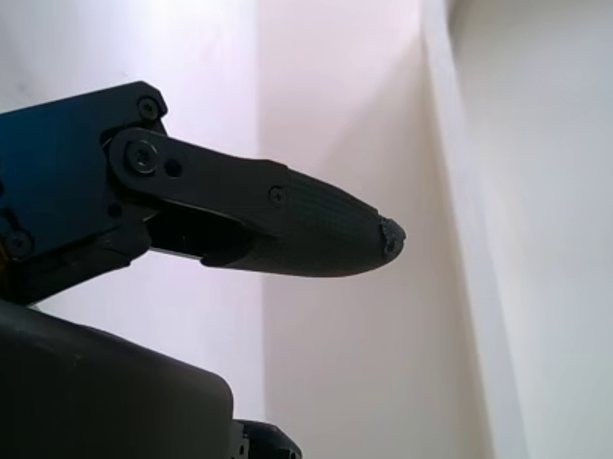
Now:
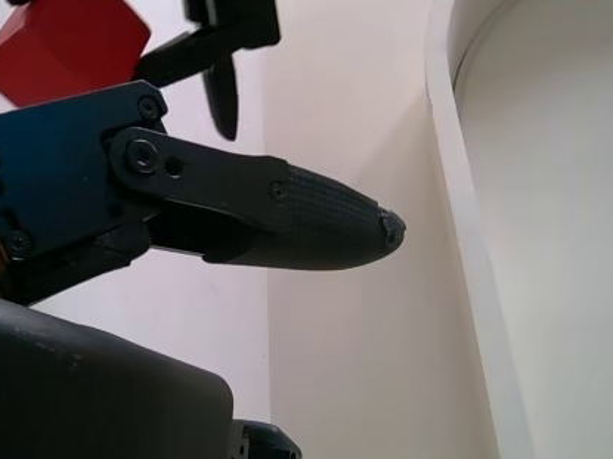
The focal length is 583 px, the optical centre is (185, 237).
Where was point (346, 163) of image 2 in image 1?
[339, 108]
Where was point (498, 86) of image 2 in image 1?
[494, 28]
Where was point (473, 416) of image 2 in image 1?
[459, 356]
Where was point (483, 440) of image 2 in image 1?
[468, 378]
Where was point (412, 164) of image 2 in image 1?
[406, 109]
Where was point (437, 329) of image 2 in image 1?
[427, 273]
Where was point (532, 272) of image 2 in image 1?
[521, 215]
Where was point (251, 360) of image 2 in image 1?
[245, 305]
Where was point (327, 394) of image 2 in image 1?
[318, 337]
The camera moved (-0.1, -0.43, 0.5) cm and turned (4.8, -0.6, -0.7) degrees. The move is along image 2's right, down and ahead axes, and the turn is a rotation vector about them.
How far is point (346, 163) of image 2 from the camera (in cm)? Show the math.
In image 1: (339, 108)
Lens distortion: small
Without the rotation = (339, 108) rotated by (-4.8, 0.6, 0.7) degrees = (344, 160)
Shift in y = 160 - 163 = -3 px, too small to triangulate
Depth ≈ 85.9 cm
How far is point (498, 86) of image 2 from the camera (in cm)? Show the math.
In image 1: (494, 28)
Lens distortion: small
Without the rotation = (494, 28) rotated by (-4.8, 0.6, 0.7) degrees = (496, 84)
Shift in x = 496 - 498 = -2 px, too small to triangulate
Depth ≈ 84.8 cm
